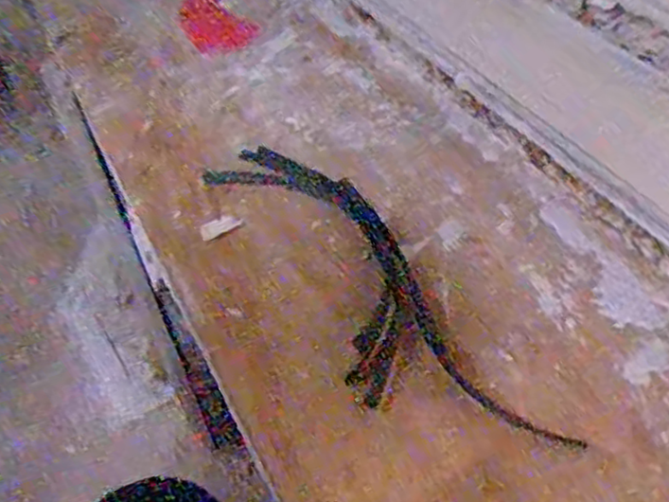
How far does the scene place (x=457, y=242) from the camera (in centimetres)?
52.8

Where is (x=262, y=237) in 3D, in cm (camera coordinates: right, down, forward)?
(-5.6, -1.1, 54.6)

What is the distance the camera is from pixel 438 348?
45.8 centimetres

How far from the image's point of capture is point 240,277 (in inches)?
20.68

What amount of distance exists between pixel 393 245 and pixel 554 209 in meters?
0.128

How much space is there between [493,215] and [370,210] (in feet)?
0.316

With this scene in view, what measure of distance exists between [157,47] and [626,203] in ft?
1.822

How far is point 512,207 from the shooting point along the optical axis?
1.796 feet

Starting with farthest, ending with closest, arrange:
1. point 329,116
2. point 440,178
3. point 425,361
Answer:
point 329,116
point 440,178
point 425,361

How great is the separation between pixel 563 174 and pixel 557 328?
143mm

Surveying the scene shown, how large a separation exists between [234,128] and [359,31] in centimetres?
19.0

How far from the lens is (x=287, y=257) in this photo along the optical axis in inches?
20.92

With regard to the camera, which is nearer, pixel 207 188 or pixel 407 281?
pixel 407 281

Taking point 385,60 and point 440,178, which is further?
point 385,60

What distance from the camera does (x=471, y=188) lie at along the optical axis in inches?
22.30

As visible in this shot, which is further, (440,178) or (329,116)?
(329,116)

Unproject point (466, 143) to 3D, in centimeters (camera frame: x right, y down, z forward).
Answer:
(11.4, -9.3, 60.3)

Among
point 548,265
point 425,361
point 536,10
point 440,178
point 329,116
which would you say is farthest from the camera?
point 536,10

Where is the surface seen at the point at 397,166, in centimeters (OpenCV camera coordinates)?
(5.4, -7.2, 59.2)

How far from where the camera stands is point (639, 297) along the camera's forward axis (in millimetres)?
473

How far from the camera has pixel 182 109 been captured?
2.310ft

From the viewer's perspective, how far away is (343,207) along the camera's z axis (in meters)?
0.561

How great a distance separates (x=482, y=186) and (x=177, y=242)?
0.248 m
